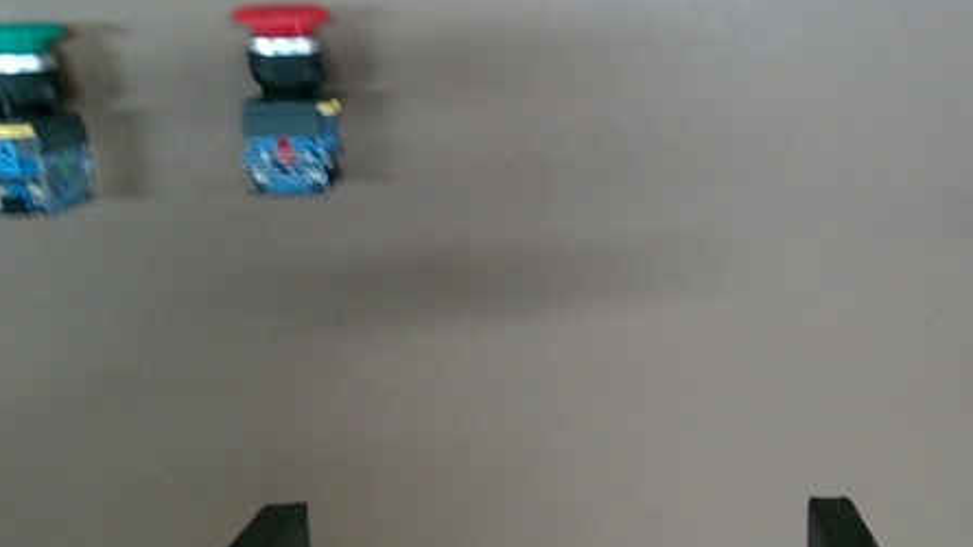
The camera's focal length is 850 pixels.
Q: How distant is the red button seen at column 289, row 106 from the gripper fingertips?
A: 24.6 centimetres
Q: Would a 40 centimetres advance of the TCP along its approach vector fall short of the green button seen at column 16, row 117? Return a boolean.
A: false
Q: How far is the green button seen at column 16, row 117 from the tool's pointing line, up or down, in the wrist camera image?
A: 7.5 centimetres up
Q: does the tool need to go right to center on the green button seen at column 16, row 117
Return a boolean.
A: false
